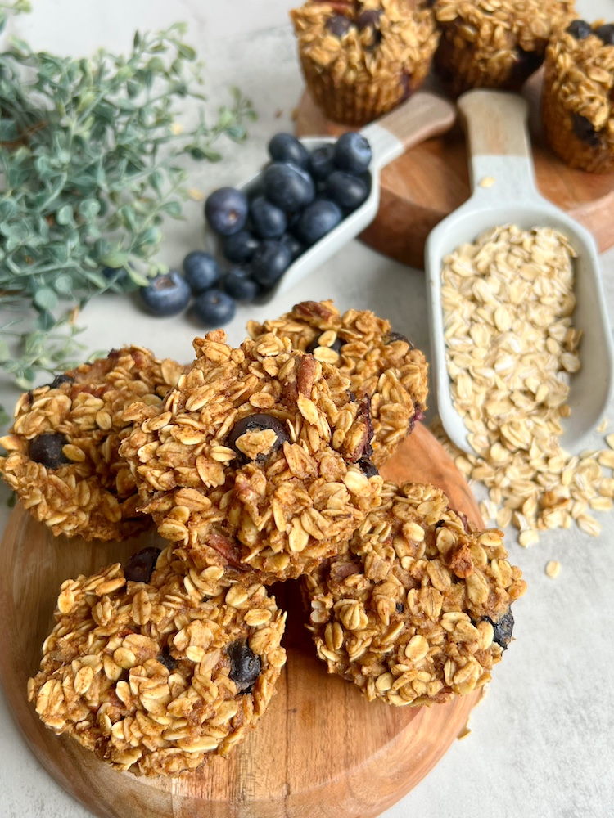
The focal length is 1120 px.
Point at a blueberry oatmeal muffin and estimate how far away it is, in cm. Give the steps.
Position in the image: (256, 457)
Edge pixels: (126, 413), (376, 501)
Apparent size = sqrt((376 - 126)^2 + (501 - 413)^2) = 265 px
Physical size: about 7.3 cm
Depth = focal length * physical size / apparent size = 1120 * 7.3 / 265 = 30.9 cm
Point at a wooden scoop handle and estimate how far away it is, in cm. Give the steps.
Position in the image: (408, 126)
Edge pixels: (372, 147), (450, 102)
Apparent size = sqrt((450 - 372)^2 + (147 - 102)^2) = 90 px
Physical size: about 3.6 cm
Depth = focal length * physical size / apparent size = 1120 * 3.6 / 90 = 44.8 cm
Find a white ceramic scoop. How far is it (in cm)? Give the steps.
Position in the image: (383, 150)
Edge pixels: (260, 299), (440, 98)
Apparent size = sqrt((440 - 260)^2 + (299 - 98)^2) = 270 px
Physical size: about 10.6 cm
Depth = focal length * physical size / apparent size = 1120 * 10.6 / 270 = 44.0 cm
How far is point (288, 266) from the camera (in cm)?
42.7
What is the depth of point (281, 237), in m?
0.43
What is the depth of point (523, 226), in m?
0.43
